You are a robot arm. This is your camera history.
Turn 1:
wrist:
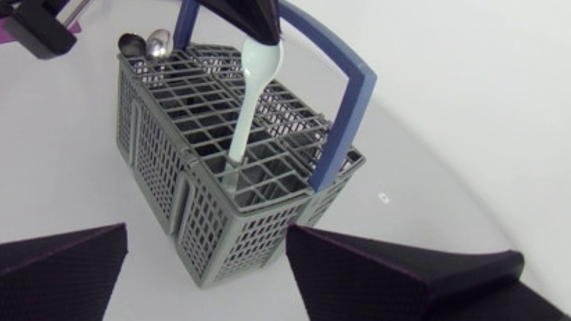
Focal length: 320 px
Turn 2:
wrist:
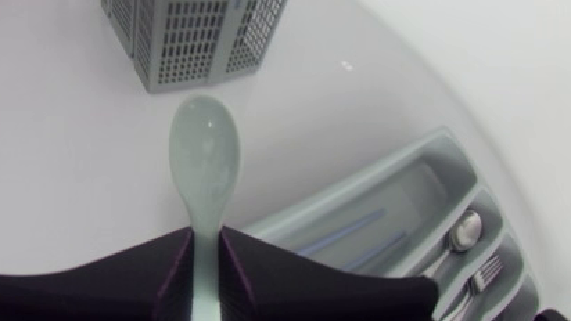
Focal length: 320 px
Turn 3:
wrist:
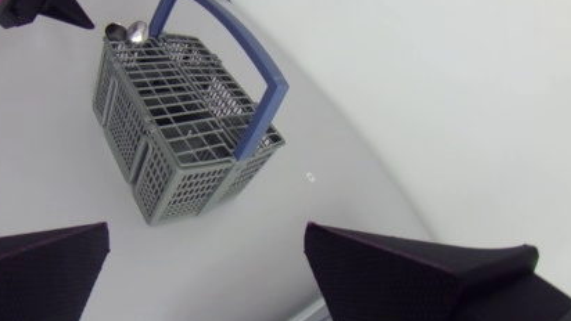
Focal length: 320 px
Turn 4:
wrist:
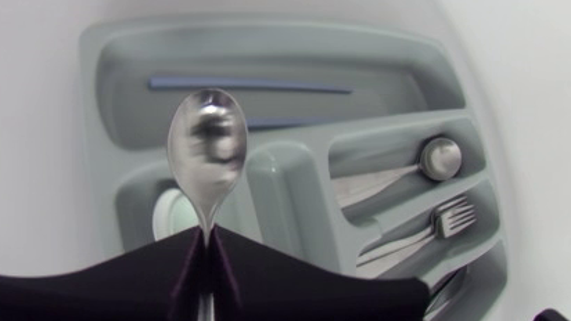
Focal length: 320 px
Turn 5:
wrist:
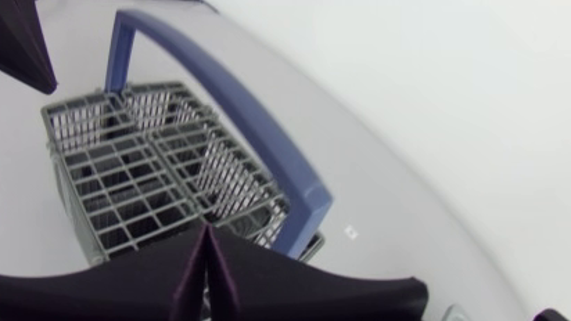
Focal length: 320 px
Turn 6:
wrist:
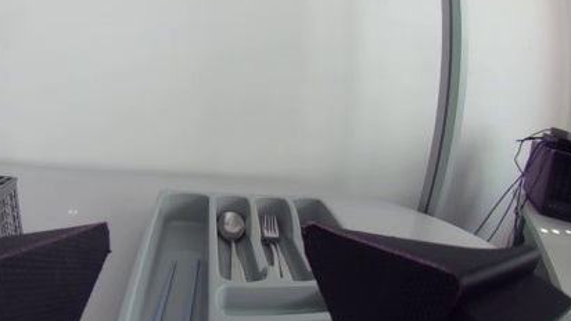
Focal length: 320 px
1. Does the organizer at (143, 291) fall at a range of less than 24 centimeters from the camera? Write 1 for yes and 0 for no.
0
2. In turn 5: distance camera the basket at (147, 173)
21.5 centimeters
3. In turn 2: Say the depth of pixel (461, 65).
57.3 centimeters
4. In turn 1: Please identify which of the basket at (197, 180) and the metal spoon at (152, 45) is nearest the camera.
The basket
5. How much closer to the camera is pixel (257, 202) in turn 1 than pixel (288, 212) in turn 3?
27.9 centimeters
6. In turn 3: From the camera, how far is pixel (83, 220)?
28.6 centimeters
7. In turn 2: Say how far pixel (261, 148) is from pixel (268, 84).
9.9 centimeters
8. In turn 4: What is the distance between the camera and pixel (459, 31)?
53.8 centimeters
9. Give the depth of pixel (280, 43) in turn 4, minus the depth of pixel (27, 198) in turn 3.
-3.9 centimeters
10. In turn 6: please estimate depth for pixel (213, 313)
26.0 centimeters
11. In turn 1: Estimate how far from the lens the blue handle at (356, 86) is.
18.0 centimeters
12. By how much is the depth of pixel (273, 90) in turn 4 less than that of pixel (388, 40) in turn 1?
43.7 centimeters
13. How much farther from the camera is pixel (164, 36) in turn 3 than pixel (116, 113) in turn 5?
13.9 centimeters
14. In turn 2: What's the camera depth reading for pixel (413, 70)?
57.4 centimeters
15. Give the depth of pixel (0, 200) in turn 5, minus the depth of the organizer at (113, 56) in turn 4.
7.8 centimeters
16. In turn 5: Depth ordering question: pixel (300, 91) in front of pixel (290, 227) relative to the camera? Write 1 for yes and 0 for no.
0
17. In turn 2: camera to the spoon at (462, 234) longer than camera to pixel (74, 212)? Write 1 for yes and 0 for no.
1
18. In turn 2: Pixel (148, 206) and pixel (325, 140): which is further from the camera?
Pixel (325, 140)
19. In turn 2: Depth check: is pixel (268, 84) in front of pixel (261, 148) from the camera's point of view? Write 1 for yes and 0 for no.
0
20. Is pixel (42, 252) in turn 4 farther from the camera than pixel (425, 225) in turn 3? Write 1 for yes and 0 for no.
0
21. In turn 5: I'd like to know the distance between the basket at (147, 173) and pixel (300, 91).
48.7 centimeters
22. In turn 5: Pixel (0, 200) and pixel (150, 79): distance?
32.4 centimeters
